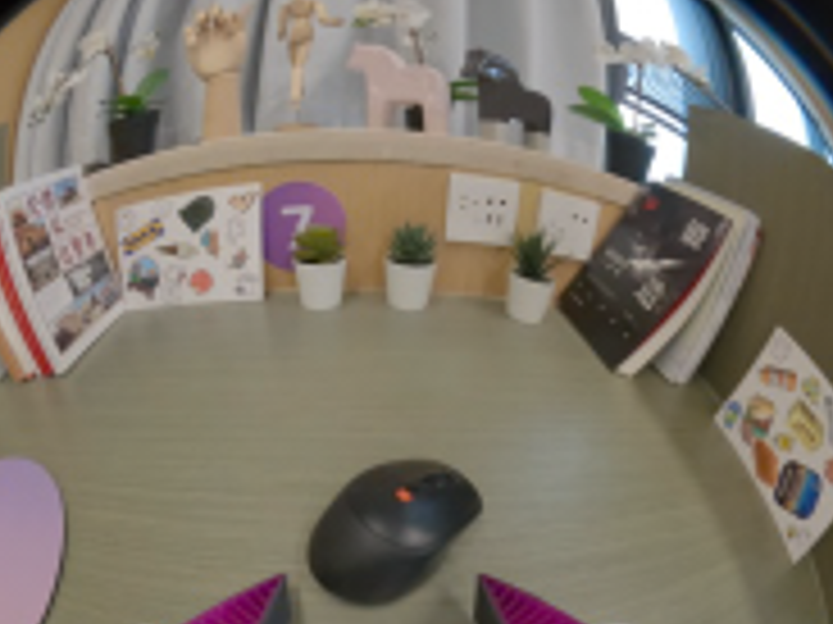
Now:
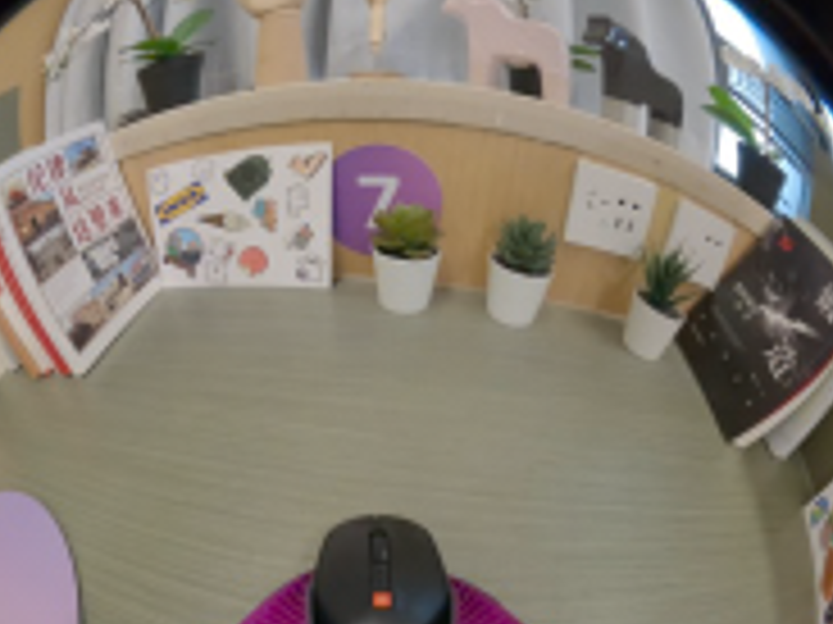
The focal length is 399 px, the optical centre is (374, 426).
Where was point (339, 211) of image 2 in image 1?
[267, 237]
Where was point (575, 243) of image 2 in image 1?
[455, 241]
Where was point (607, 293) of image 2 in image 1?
[490, 279]
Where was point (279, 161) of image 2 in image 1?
[222, 199]
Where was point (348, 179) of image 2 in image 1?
[274, 211]
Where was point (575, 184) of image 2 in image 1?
[449, 193]
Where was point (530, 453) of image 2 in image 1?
[423, 384]
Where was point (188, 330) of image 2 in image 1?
[151, 335]
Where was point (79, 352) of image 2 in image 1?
[61, 354]
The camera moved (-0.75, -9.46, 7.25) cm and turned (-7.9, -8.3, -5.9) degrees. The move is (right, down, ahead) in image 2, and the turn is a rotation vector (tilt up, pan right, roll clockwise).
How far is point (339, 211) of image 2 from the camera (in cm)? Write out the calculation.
Match in image 1: (267, 237)
Lens distortion: too large to triangulate
Depth ≈ 34.5 cm
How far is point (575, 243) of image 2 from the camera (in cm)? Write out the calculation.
Match in image 1: (455, 241)
Lens distortion: too large to triangulate
Depth ≈ 32.4 cm
